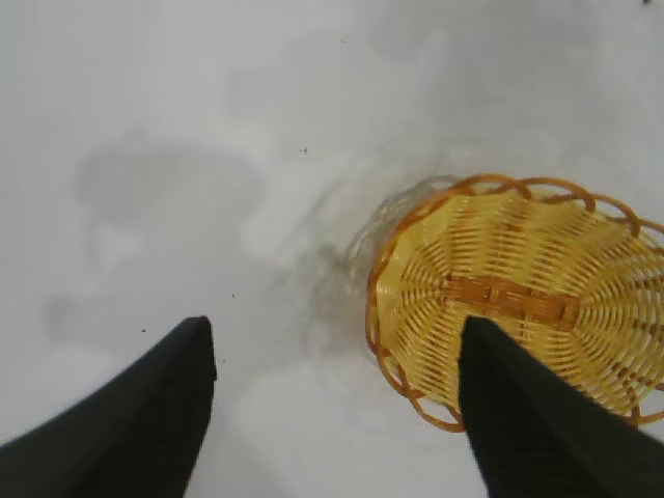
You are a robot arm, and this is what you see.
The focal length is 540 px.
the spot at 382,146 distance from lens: 0.280 metres.
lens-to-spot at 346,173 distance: 0.279 metres.
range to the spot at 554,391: 0.089 metres.
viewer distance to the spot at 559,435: 0.076 metres.
